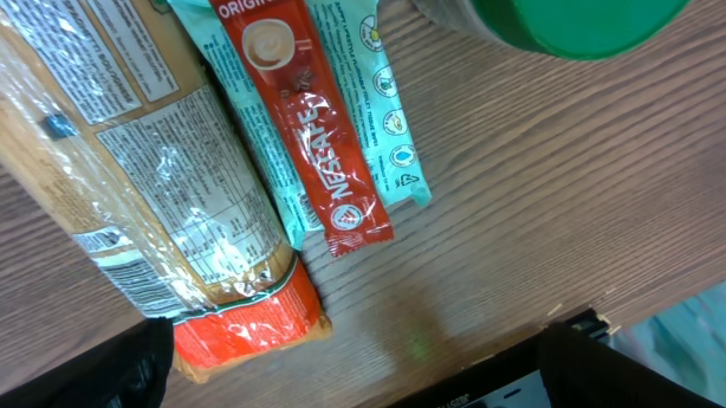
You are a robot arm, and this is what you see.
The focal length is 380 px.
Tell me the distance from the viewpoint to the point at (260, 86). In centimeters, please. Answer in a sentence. The z-distance from the camera to the point at (260, 86) is 13.7 centimeters.
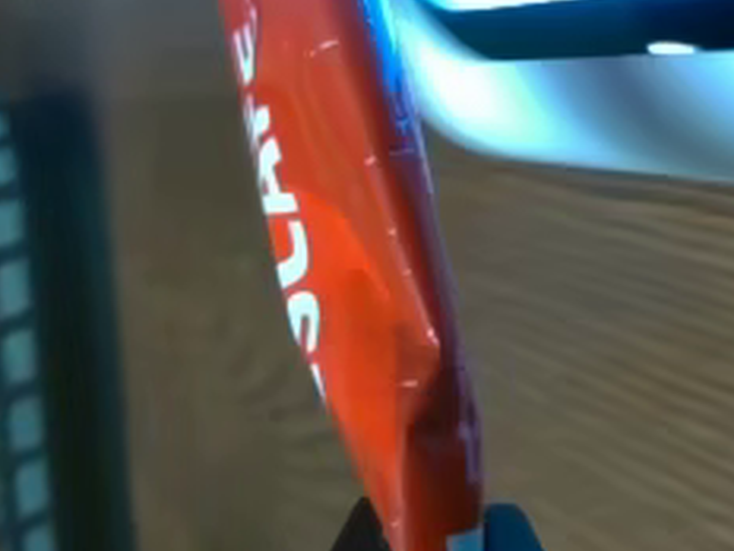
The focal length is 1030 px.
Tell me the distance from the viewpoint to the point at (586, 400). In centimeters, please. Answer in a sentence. The z-distance from the camera to the point at (586, 400) is 21.2 centimeters.
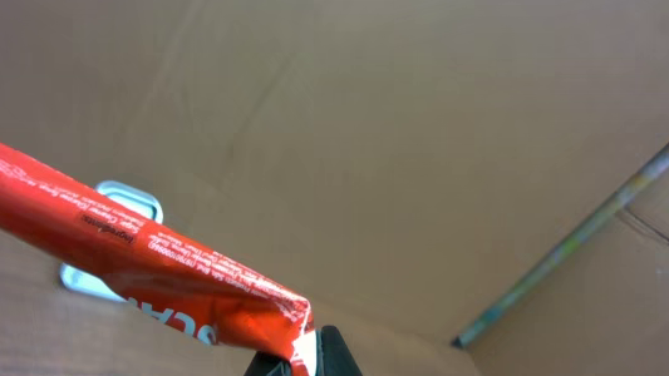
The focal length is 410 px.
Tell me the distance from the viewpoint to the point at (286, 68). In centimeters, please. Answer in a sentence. The z-distance from the camera to the point at (286, 68) is 56.0 centimeters.
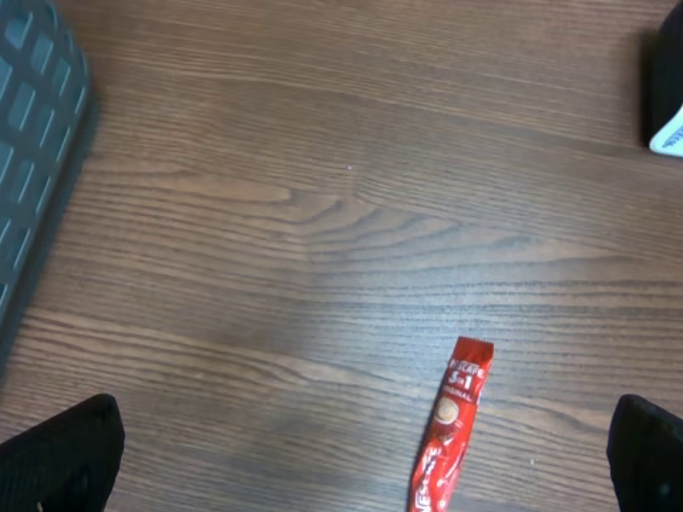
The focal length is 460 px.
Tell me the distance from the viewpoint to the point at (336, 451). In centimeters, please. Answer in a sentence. The z-distance from the camera to the point at (336, 451) is 31.5 centimeters.
